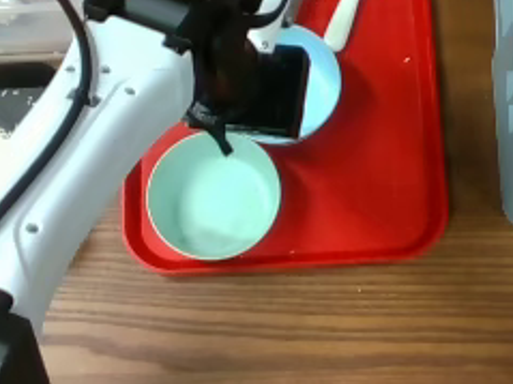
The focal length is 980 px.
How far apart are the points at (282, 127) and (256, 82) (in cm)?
4.1
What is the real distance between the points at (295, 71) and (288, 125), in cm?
4.1
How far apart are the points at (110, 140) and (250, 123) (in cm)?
23.1
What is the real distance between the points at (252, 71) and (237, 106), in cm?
2.9
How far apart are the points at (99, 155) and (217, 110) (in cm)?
21.0
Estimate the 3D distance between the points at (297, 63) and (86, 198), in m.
0.268
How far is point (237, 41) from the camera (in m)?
0.593
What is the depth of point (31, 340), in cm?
42.3
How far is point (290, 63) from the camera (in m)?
0.723
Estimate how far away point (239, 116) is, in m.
0.714
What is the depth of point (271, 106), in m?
0.719
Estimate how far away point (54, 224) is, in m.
0.459
